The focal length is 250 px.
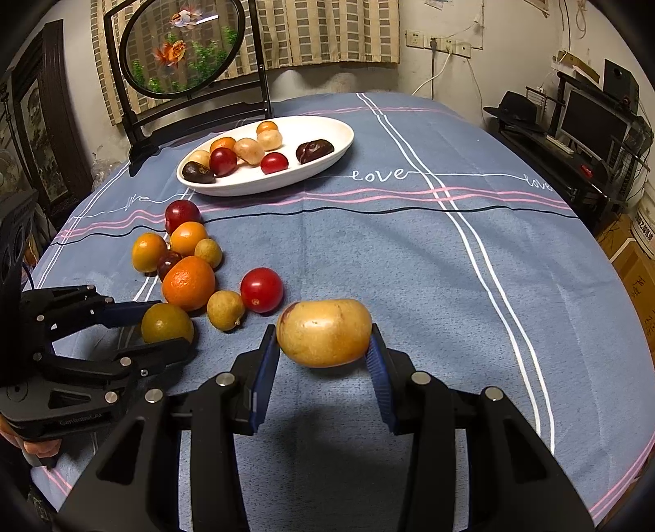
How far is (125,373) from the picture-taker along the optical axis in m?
0.093

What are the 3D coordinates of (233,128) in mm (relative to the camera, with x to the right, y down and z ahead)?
(-212, -324, 497)

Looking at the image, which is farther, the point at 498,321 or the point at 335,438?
the point at 498,321

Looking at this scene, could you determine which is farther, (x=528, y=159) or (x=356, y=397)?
(x=528, y=159)

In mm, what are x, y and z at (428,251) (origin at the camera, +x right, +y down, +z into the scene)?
(85, -13, 193)

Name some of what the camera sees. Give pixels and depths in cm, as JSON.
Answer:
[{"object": "blue tablecloth", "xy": [409, 254], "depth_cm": 19.3}, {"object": "white oval dish", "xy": [328, 156], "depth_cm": 25.4}, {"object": "pale yellow fruit", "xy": [324, 332], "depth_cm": 10.1}]

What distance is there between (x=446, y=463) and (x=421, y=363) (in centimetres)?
10.0

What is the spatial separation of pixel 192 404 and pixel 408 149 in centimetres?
36.9

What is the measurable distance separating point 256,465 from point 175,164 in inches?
18.50

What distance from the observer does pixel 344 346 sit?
0.331 feet

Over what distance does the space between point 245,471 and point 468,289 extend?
0.192 meters

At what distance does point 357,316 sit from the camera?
107 mm

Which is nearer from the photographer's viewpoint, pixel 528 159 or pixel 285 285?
pixel 285 285

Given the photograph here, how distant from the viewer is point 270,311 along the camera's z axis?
17.4cm

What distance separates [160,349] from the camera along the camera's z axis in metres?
0.124

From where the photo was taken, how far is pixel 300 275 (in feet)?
0.624

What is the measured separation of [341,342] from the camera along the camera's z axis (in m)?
0.101

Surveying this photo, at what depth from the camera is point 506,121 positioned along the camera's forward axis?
75.7cm
